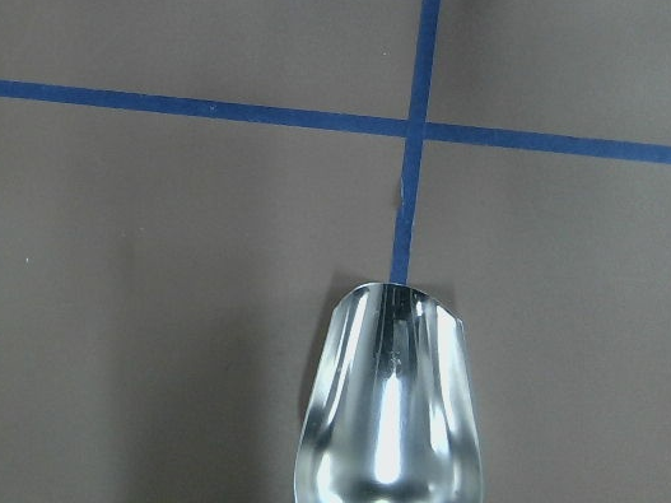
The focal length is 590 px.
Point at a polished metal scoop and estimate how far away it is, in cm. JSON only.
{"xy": [390, 400], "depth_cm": 31.5}
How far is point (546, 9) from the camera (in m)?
0.332
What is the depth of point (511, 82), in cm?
33.3
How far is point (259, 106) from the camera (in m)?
0.343
